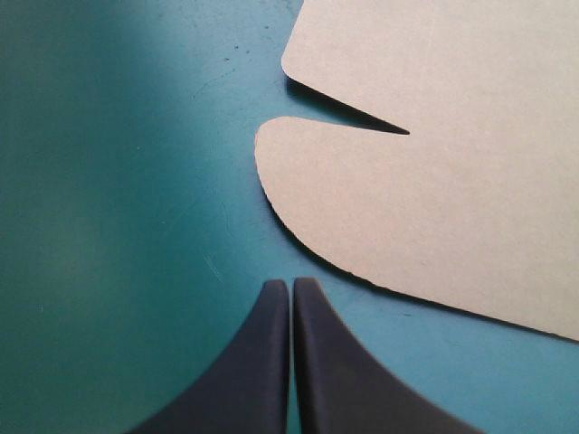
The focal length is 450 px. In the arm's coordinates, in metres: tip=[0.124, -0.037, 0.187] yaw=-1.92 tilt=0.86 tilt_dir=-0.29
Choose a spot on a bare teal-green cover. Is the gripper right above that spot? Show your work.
Bare teal-green cover: at (109, 227)
Going straight down, the gripper lands at: (308, 372)
Offset right in the image ≈ -0.120 m
Offset up in the image ≈ 0.089 m
Image right, in the arm's axes = (cos(yaw), sin(yaw)) = (cos(-1.92), sin(-1.92)) = (-0.342, -0.940)
Image up, in the arm's axes = (-sin(yaw), cos(yaw)) = (0.940, -0.342)
Move = offset right × image right + offset up × image up = -0.120 × (-0.342, -0.940) + 0.089 × (0.940, -0.342) = (0.125, 0.082) m
New position = tip + move = (0.124, -0.037) + (0.125, 0.082) = (0.249, 0.045) m
Distance to move = √(0.125² + 0.082²) = 0.149 m
Lined up (within 0.02 m)? 0.149 ≥ 0.02, so no
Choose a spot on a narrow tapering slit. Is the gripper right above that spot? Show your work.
Narrow tapering slit: at (362, 117)
Going straight down, the gripper lands at: (308, 372)
Offset right in the image ≈ 0.044 m
Offset up in the image ≈ 0.159 m
Image right, in the arm's axes = (cos(yaw), sin(yaw)) = (cos(-1.92), sin(-1.92)) = (-0.342, -0.940)
Image up, in the arm's axes = (-sin(yaw), cos(yaw)) = (0.940, -0.342)
Move = offset right × image right + offset up × image up = 0.044 × (-0.342, -0.940) + 0.159 × (0.940, -0.342) = (0.134, -0.096) m
New position = tip + move = (0.124, -0.037) + (0.134, -0.096) = (0.258, -0.133) m
Distance to move = √(0.134² + (-0.096)²) = 0.165 m
Lined up (within 0.02 m)? 0.165 ≥ 0.02, so no
